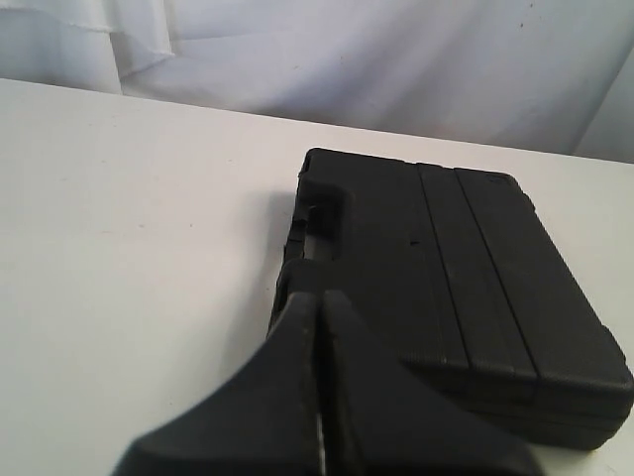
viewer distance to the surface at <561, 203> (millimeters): 572
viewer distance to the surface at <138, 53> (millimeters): 804
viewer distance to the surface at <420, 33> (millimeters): 785
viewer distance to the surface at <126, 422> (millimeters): 286
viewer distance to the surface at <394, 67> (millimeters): 815
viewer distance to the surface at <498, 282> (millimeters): 332
